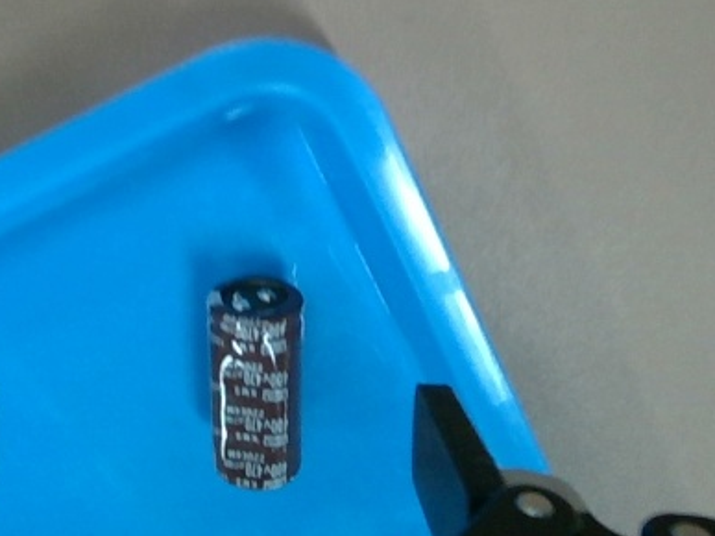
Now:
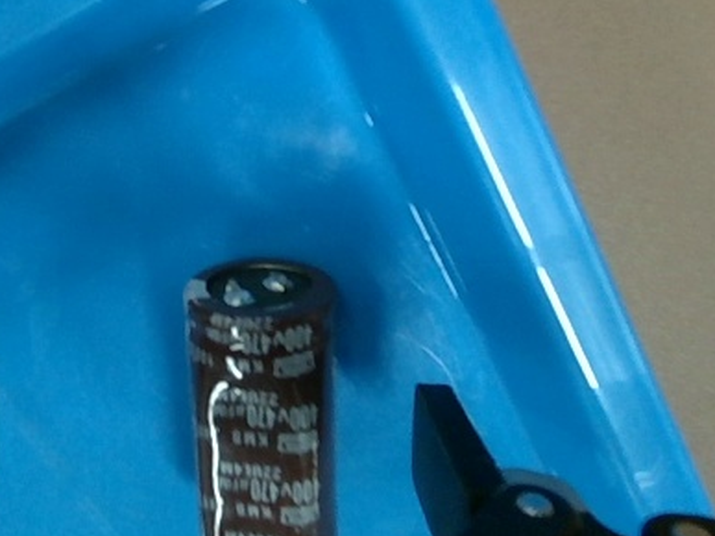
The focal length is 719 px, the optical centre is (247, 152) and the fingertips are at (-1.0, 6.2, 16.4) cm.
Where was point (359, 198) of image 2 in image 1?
[319, 239]
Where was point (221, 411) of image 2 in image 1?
[228, 374]
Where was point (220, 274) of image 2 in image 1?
[229, 288]
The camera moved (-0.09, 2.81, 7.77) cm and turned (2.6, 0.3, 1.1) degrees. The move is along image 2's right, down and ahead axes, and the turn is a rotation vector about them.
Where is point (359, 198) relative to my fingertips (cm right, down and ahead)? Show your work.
In image 1: (319, 239)
Lens distortion: small
Without the rotation = (319, 239) rotated by (-2.6, -0.3, -1.1) degrees = (318, 271)
Disparity in y = 271 - 198 = 73 px
Pixels from centre = 271 - 152 = 119 px
Depth = (focal length * move down - pixels from centre * move ahead) / disparity = (719 * 2.81 - 119 * 7.77) / 73 = (2020.39 - 924.63) / 73 = 1095.76 / 73 = 15.0 cm
Right of the camera = (x - centre x) * depth / focal length = (359 - 247) * 15.0 / 719 = 2.3 cm
Down from the camera = (y - centre y) * depth / focal length = (198 - 152) * 15.0 / 719 = 1.0 cm
Offset = (right, down, depth) - fingertips = (2.3, 1.0, 15.0) - (-1.0, 6.2, 16.4) = (3.3, -5.2, -1.4) cm
If I closed now, would that point be between the fingertips? no
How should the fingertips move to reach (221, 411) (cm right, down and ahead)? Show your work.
In image 1: (228, 374)
Lens distortion: small
Without the rotation = (228, 374) rotated by (-2.6, -0.3, -1.1) degrees = (229, 411)
Disparity in x = 229 - 221 = 8 px, too small to triangulate
Depth ≈ 13.4 cm
Right of the camera = (x - centre x) * depth / focal length = (221 - 247) * 13.4 / 719 = -0.5 cm
Down from the camera = (y - centre y) * depth / focal length = (411 - 152) * 13.4 / 719 = 4.8 cm
Offset = (right, down, depth) - fingertips = (-0.5, 4.8, 13.4) - (-1.0, 6.2, 16.4) = (0.5, -1.4, -3.0) cm
If I closed now, would that point be between the fingertips? maybe
